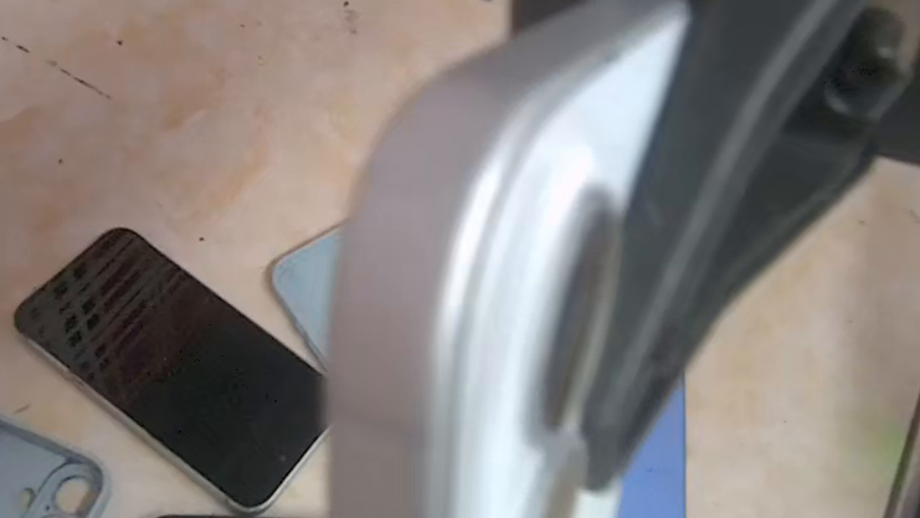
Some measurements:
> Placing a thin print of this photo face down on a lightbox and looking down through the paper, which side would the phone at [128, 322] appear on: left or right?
Right.
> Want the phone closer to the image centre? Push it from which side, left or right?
Left.
